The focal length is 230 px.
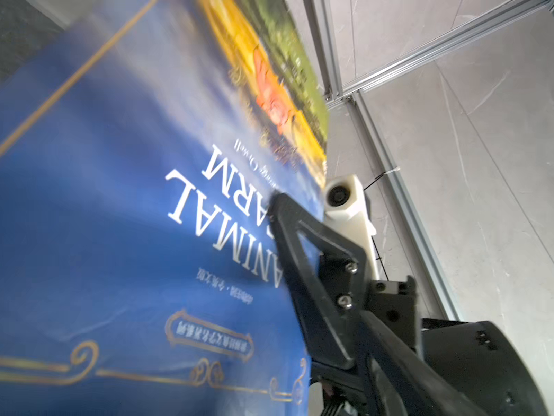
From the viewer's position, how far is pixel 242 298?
8.4 cm

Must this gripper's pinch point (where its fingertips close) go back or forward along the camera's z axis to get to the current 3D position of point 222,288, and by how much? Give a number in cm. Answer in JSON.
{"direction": "back", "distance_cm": 1.9}

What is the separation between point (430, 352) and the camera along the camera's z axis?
0.172 metres

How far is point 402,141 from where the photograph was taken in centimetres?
69.4

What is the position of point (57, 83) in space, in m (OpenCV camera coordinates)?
(-0.047, -0.025, 0.044)

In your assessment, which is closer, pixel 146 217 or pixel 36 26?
pixel 146 217

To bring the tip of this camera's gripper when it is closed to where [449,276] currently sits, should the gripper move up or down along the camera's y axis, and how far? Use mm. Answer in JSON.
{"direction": "down", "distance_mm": 107}

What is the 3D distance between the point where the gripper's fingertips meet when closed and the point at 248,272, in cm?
2.5

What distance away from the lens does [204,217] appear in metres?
0.075

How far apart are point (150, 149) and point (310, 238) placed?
9.4cm

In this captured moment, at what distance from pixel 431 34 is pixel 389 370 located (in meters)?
0.862

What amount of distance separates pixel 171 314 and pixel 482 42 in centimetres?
96.8

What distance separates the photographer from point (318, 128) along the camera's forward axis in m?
0.180

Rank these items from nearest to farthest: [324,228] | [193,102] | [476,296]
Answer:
1. [193,102]
2. [324,228]
3. [476,296]

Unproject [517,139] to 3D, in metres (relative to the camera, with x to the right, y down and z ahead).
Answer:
(0.582, -0.156, 0.612)

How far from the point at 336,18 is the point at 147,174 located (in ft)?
2.085

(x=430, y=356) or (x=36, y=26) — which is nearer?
(x=430, y=356)

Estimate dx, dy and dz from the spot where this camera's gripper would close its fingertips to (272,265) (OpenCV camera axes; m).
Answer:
(0.007, -0.023, 0.009)

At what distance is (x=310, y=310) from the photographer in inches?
4.38

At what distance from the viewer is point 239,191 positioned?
93mm

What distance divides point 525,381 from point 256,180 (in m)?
0.187

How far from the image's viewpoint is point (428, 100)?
69.3 cm

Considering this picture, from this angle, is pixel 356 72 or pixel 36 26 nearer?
pixel 36 26

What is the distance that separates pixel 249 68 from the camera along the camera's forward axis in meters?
0.112

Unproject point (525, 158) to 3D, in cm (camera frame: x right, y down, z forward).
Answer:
(58.7, -11.1, 60.0)

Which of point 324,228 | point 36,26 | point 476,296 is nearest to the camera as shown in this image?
point 324,228

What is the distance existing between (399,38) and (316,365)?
785mm
